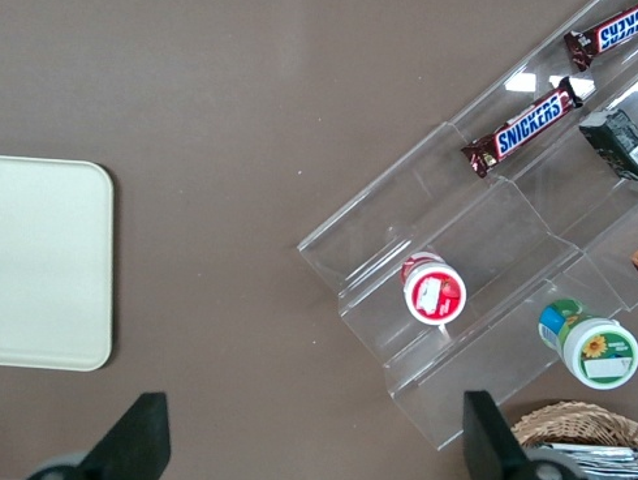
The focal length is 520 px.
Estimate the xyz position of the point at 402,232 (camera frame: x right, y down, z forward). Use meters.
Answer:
(0.098, -0.008, 0.598)

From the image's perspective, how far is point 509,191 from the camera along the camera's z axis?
57.2cm

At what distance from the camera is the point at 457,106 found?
0.574 meters

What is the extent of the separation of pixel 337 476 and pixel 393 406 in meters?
0.117

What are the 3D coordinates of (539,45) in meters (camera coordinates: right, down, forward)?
(0.245, -0.216, 0.553)

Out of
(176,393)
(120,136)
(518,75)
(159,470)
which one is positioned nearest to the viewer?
(159,470)

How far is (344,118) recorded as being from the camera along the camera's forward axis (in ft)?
1.931

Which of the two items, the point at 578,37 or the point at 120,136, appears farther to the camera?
the point at 120,136

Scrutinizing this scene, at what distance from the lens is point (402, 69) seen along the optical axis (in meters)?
0.574

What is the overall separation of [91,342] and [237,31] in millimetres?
413

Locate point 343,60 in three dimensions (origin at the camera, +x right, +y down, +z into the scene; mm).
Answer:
(27, -204, 578)

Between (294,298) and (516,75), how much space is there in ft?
1.186

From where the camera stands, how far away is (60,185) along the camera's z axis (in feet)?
2.074

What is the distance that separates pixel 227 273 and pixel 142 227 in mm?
114

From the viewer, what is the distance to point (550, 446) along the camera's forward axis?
1.899 feet

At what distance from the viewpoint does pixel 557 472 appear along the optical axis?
9.9 cm

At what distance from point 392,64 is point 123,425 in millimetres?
526

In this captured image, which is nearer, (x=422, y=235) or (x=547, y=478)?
(x=547, y=478)

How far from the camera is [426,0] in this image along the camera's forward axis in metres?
0.560

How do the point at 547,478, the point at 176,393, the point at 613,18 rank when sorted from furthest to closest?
1. the point at 176,393
2. the point at 613,18
3. the point at 547,478

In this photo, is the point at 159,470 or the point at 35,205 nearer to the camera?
the point at 159,470

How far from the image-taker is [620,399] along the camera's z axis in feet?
1.982

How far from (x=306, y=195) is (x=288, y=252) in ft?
0.236
